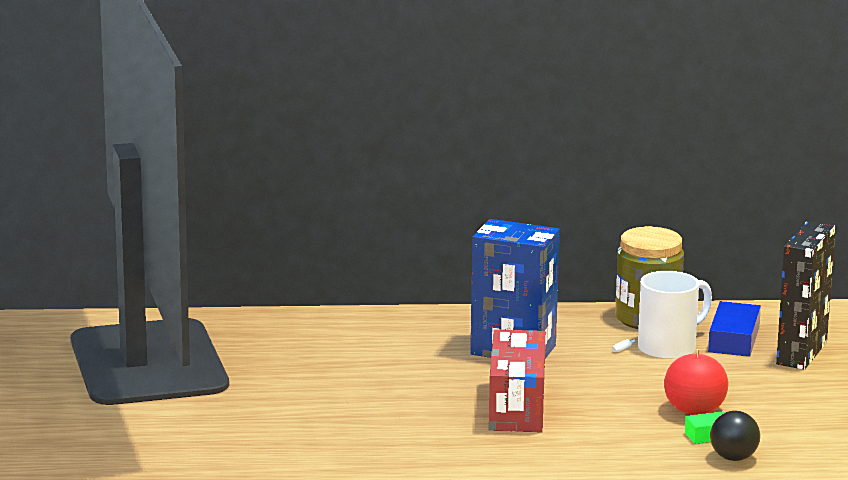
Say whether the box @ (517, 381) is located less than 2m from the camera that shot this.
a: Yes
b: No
b
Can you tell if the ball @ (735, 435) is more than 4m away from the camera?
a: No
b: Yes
a
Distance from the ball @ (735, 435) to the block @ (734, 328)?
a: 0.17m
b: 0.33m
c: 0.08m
b
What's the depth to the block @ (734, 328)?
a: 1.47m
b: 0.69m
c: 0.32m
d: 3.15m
d
